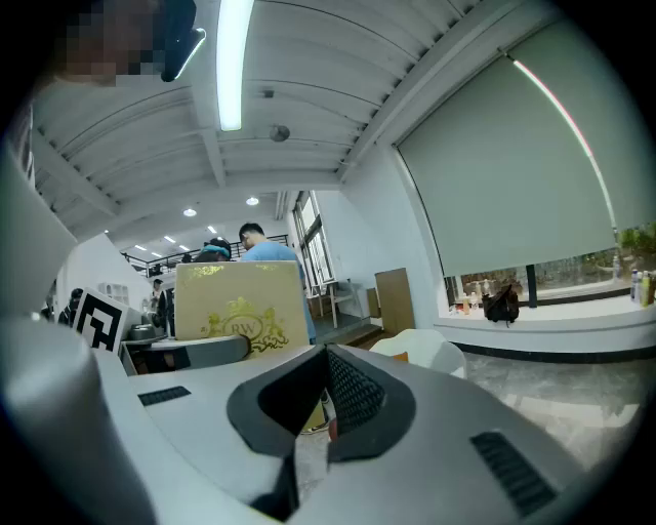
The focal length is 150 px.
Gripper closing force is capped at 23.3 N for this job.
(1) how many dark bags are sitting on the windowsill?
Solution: There is one dark bag on the windowsill.
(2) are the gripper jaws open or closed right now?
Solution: Open
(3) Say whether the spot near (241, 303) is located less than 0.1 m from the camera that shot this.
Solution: no
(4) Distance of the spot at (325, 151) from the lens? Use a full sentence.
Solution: Seen from the camera, the spot at (325, 151) lies at a depth of 2.05 m.
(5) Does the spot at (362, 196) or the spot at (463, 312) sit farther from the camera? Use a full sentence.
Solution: Out of the spot at (362, 196) and the spot at (463, 312), the one further from the camera is the spot at (362, 196).
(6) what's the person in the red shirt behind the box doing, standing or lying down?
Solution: Standing, but the shirt is blue.
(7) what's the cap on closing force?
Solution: The closing force is capped at 23.3 N.
